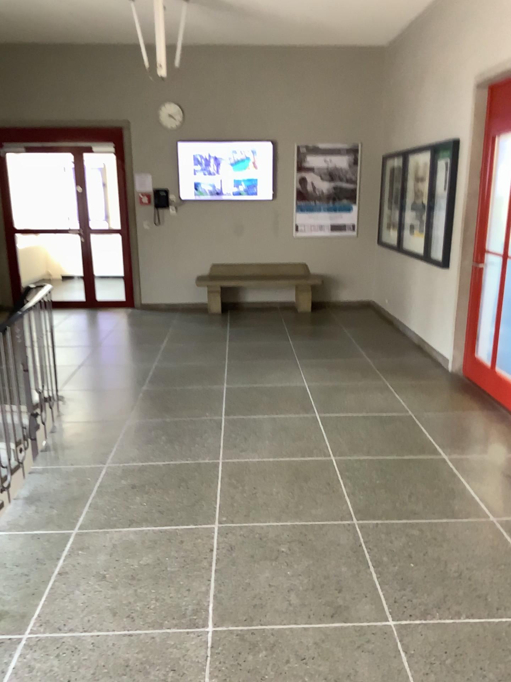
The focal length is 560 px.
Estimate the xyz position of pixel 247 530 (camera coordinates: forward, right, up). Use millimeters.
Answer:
(2730, -33, -952)

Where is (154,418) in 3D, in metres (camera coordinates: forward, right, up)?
(4.06, -0.72, -0.61)

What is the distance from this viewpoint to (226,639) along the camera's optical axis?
207 cm

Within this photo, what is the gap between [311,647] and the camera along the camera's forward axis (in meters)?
2.03

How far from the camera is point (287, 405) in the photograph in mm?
4277

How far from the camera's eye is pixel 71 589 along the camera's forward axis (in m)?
2.34

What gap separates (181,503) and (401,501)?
1.16 metres

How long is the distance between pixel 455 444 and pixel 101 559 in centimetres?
227

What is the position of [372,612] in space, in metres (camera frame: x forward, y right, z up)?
(2.18, 0.46, -1.08)

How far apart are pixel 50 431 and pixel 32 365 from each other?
0.66 meters

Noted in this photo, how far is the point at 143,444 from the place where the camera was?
3641 millimetres

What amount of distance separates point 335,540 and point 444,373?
275 centimetres

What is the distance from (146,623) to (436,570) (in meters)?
1.23

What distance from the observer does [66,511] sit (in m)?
2.89

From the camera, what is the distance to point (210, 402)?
14.2 feet

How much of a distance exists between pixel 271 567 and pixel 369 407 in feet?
6.56

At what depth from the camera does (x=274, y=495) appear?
304 cm

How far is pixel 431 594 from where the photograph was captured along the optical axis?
2.28 metres
